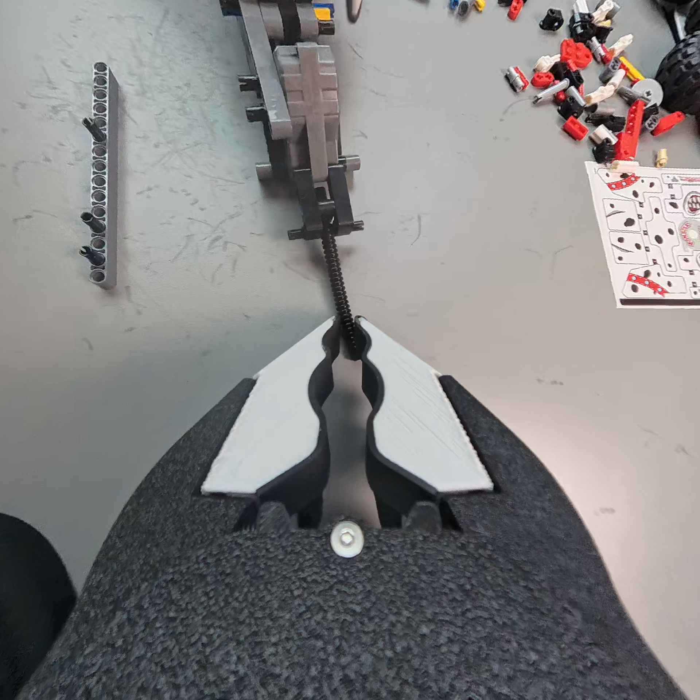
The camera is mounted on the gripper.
- Need depth of the black ribbed spring-like rod at (335, 272) from the camera. A rough figure will do.
- 6 in
- How far is the sticker sheet at (651, 234) away from the black ribbed spring-like rod at (335, 272)? A rough figure will do.
- 9 in
- Check whether pixel (648, 662) lies at a greater depth than the sticker sheet at (651, 234). True or false?
- false
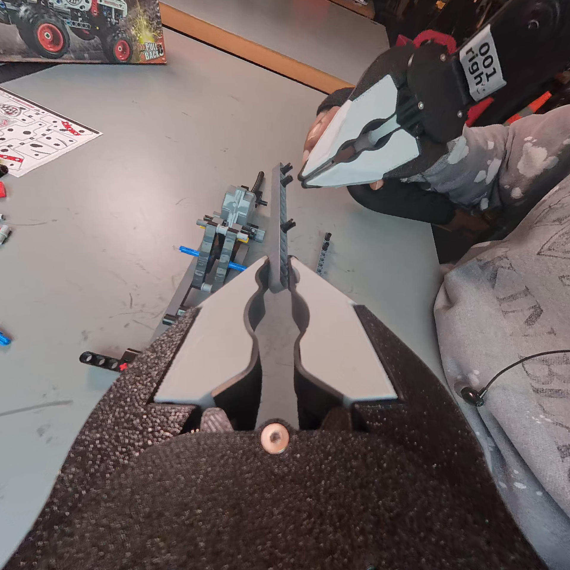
- Need depth of the desk at (123, 191) from the camera. A rough figure will do.
- 10 in
- How far is the partly built chassis at (225, 240) away from the desk at (123, 191)? A rough figure will do.
- 6 in
- Check whether the partly built chassis at (225, 240) lies at a greater depth than the long grey technic beam at (280, 228). True or false?
- true
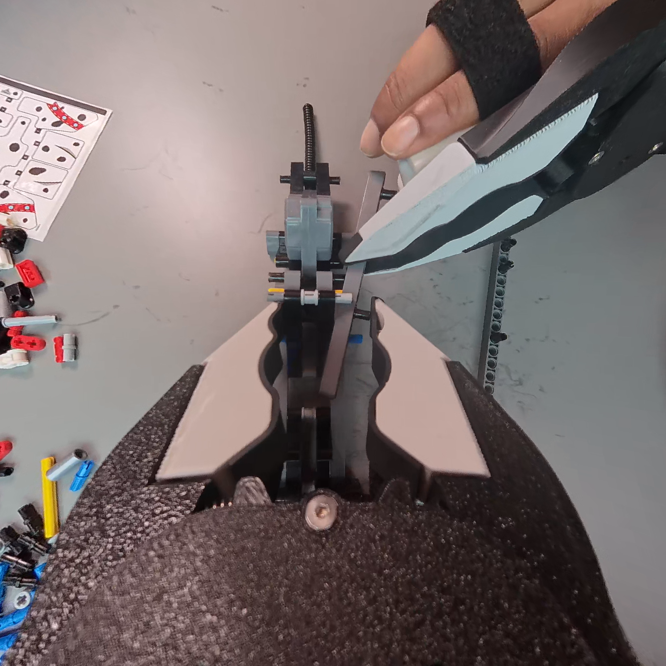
- Need depth of the dark grey holed beam at (346, 317) from the camera. A rough figure will do.
- 5 in
- How far is pixel (602, 283) away from the grey counter at (162, 180)? A rough figure will do.
- 12 in
- Check whether pixel (472, 237) lies at a greater depth than the sticker sheet at (39, 155). True or false?
- false
